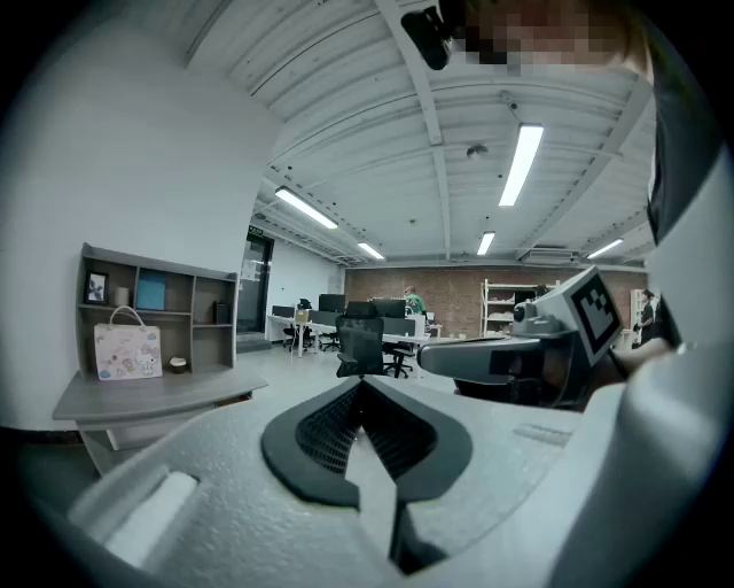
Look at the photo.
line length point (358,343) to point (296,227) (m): 2.83
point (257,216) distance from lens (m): 2.45
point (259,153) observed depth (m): 1.06
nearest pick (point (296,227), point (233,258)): point (233,258)
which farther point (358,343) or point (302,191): point (302,191)
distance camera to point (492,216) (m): 2.49
